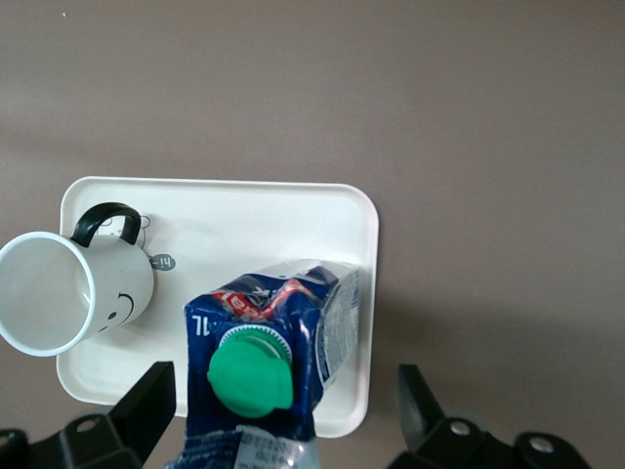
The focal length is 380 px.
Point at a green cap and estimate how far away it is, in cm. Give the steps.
Pixel: (250, 378)
Opposite edges: (250, 325), (250, 417)
Size in the image = 417 - 325 = 92 px
Physical size ≈ 3.4 cm
Distance from the camera = focal length * physical size / size in the image = 380 * 3.4 / 92 = 14.0 cm
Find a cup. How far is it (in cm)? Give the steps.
Pixel: (101, 297)
Opposite edges: (53, 233), (93, 334)
Size in the image = sqrt((93 - 53)^2 + (334 - 233)^2) = 109 px
Physical size ≈ 8.3 cm
Distance from the camera = focal length * physical size / size in the image = 380 * 8.3 / 109 = 28.9 cm
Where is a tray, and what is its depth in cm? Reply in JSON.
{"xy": [209, 232], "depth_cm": 35.2}
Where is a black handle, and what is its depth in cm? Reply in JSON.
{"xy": [99, 214], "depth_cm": 29.8}
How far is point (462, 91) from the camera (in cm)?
31.5
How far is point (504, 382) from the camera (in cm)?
31.2
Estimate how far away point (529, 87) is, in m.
0.31
